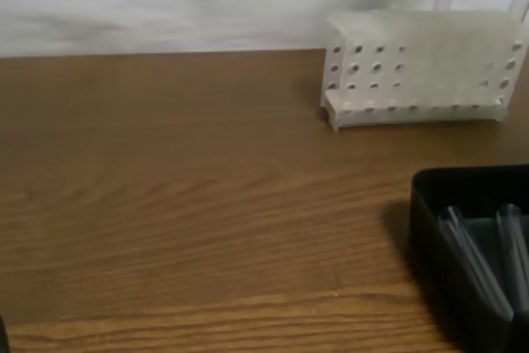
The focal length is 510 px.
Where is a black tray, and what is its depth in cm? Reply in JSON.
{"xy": [459, 294], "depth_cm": 28.8}
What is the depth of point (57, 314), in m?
0.292
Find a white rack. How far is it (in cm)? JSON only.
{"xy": [427, 68], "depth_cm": 46.4}
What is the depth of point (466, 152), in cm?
45.4
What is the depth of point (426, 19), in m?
0.470
